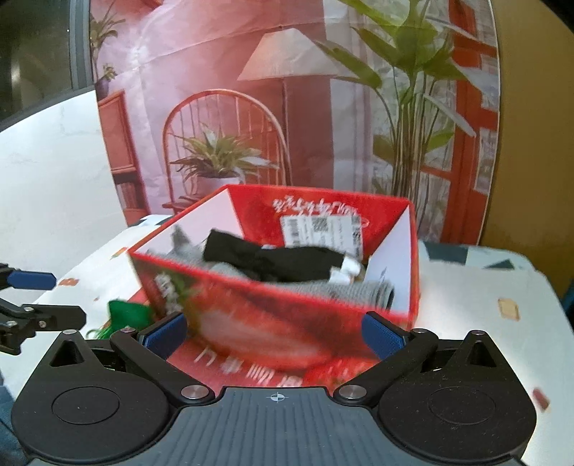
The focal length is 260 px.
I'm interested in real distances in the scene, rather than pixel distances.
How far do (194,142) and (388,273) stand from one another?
0.660 m

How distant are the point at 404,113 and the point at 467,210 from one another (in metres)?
0.272

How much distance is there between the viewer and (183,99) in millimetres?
652

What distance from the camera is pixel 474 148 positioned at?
1.458ft

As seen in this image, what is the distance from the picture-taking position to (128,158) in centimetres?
84.1

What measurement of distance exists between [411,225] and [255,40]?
55.7 cm

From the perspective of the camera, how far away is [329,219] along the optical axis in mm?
409

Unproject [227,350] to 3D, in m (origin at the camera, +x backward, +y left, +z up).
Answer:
(-0.302, 0.057, -0.119)

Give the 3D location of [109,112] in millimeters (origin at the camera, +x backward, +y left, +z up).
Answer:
(-759, 612, 510)

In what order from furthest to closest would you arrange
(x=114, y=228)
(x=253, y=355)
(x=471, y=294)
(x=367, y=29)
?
(x=114, y=228) > (x=367, y=29) > (x=471, y=294) > (x=253, y=355)

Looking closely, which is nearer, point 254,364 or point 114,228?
point 254,364

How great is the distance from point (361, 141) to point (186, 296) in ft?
1.655

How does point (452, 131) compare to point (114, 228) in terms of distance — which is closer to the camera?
point (452, 131)

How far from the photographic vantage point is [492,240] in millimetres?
511

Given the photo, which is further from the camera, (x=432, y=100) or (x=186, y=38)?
(x=186, y=38)

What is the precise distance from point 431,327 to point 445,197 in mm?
368

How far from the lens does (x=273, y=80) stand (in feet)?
1.796

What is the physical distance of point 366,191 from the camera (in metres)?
0.616

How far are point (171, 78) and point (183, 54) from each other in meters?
0.086

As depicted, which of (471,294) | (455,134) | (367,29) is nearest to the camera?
(471,294)

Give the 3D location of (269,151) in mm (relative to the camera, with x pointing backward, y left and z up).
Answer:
(-656, 13, 251)

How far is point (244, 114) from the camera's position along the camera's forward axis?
62.3 centimetres

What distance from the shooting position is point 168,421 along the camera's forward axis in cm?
4.6
